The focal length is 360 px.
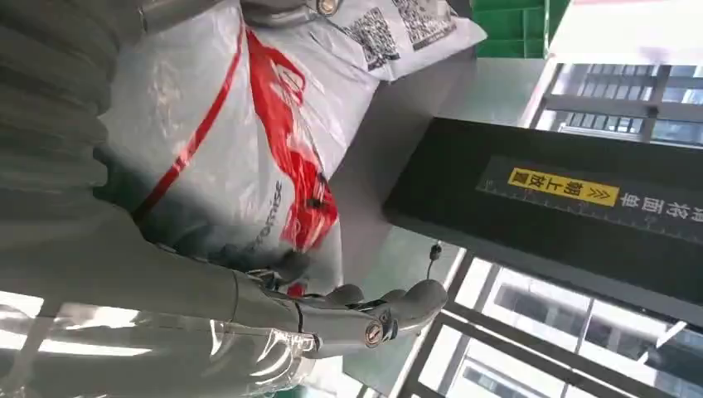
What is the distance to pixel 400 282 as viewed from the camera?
0.571 m

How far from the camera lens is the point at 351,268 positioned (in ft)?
1.345
